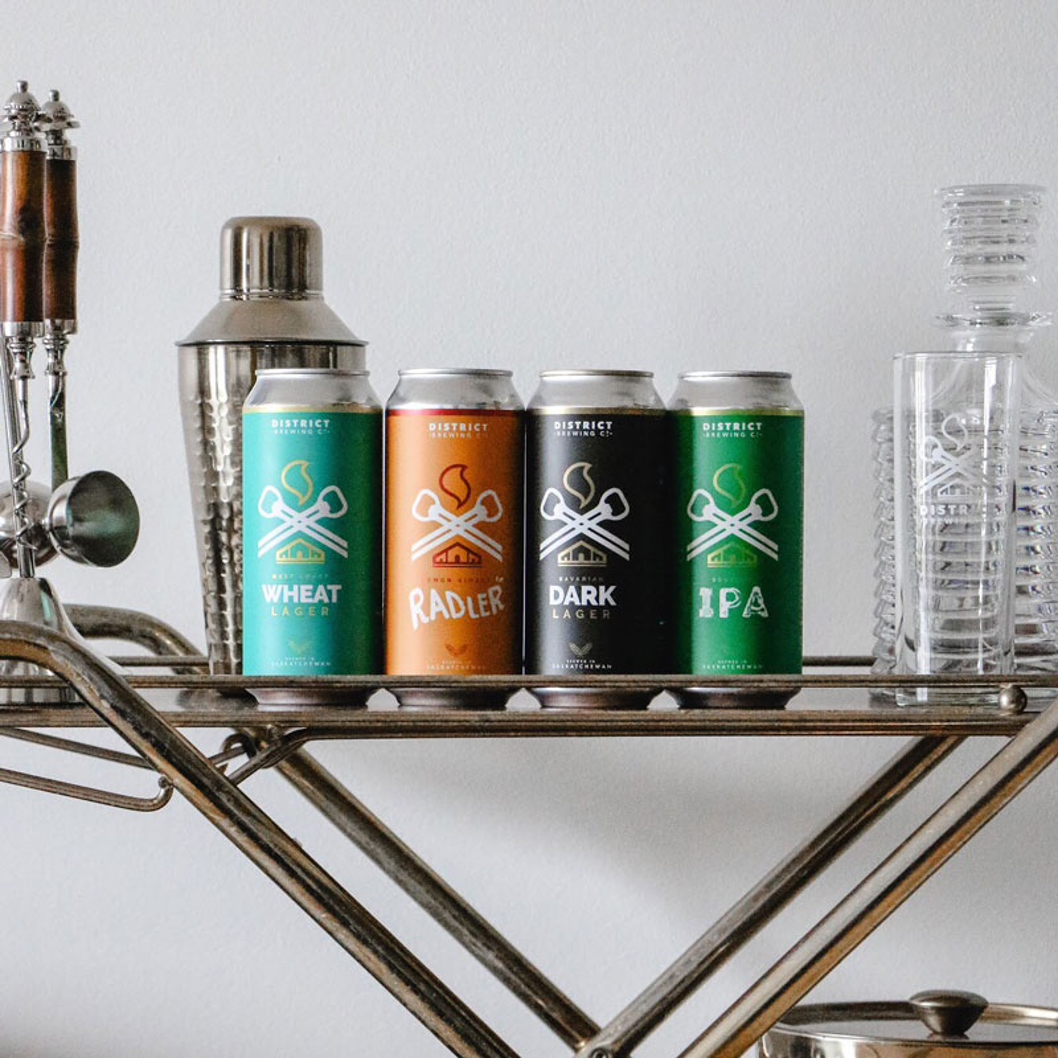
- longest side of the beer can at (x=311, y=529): 154 mm
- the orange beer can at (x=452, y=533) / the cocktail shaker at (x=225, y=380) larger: the cocktail shaker
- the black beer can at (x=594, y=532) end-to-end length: 157 mm
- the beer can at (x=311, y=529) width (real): 63 mm
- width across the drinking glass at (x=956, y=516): 57 mm
